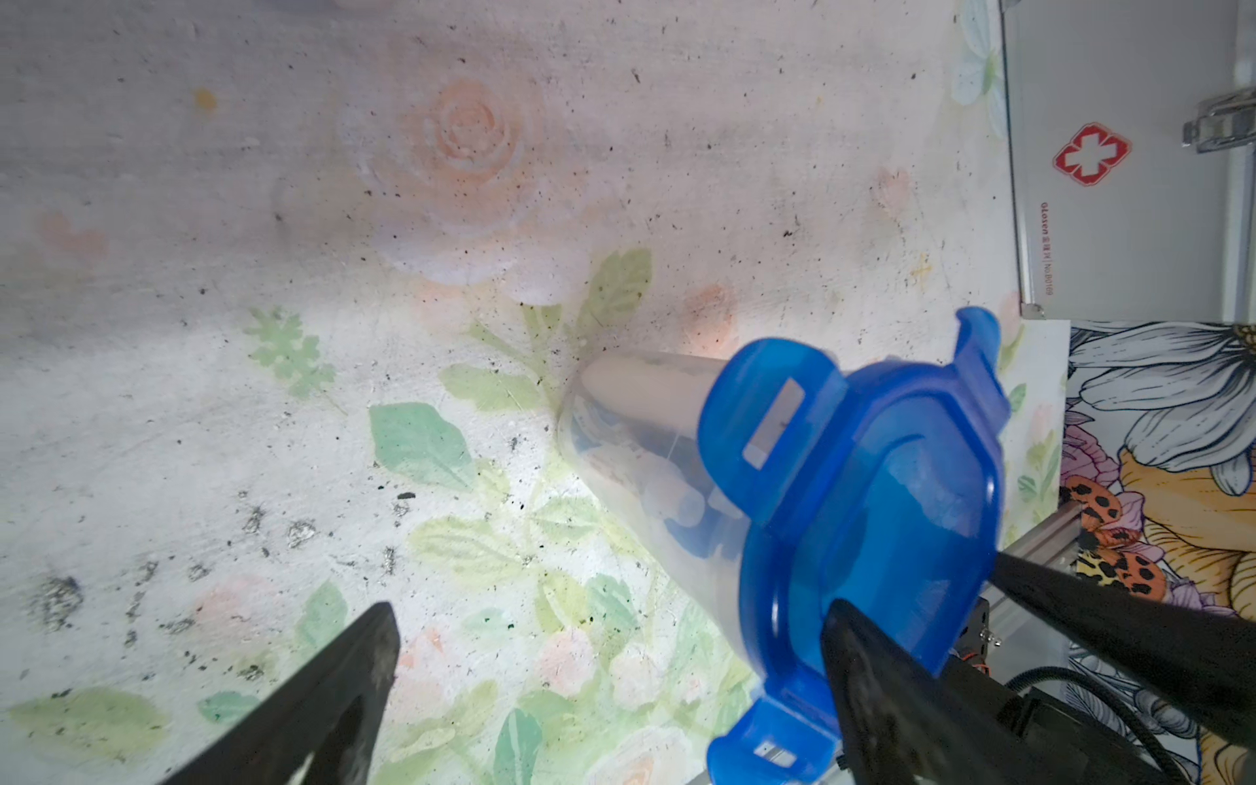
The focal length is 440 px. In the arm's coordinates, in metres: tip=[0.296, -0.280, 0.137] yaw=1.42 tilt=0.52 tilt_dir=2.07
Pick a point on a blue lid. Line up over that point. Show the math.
Blue lid: at (857, 464)
Going straight down, the gripper lands at: (503, 452)
Gap right in the image: about 0.050 m
Gap up in the image: about 0.033 m, ignoring height (the point only appears below the landing spot because of the viewpoint)
Image right, in the arm's axes = (cos(yaw), sin(yaw)) = (cos(1.42), sin(1.42)) = (0.150, 0.989)
Image up, in the arm's axes = (-sin(yaw), cos(yaw)) = (-0.989, 0.150)
Move = gap right * image right + gap up * image up = 0.050 * (0.150, 0.989) + 0.033 * (-0.989, 0.150) = (-0.025, 0.054) m
Target = tip + move = (0.296, -0.280) + (-0.025, 0.054) = (0.271, -0.226) m
Length of the move = sqrt((-0.025)^2 + 0.054^2) = 0.060 m
Lined up before the move (within 0.02 m)? 0.060 >= 0.02, so no
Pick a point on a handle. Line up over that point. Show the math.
Handle: at (774, 361)
Going straight down, the gripper lands at: (503, 452)
Gap right in the image: about 0.029 m
Gap up in the image: about 0.054 m
Image right, in the arm's axes = (cos(yaw), sin(yaw)) = (cos(1.42), sin(1.42)) = (0.150, 0.989)
Image up, in the arm's axes = (-sin(yaw), cos(yaw)) = (-0.989, 0.150)
Move = gap right * image right + gap up * image up = 0.029 * (0.150, 0.989) + 0.054 * (-0.989, 0.150) = (-0.049, 0.037) m
Target = tip + move = (0.296, -0.280) + (-0.049, 0.037) = (0.247, -0.243) m
Length of the move = sqrt((-0.049)^2 + 0.037^2) = 0.061 m
Lined up before the move (within 0.02 m)? 0.061 >= 0.02, so no
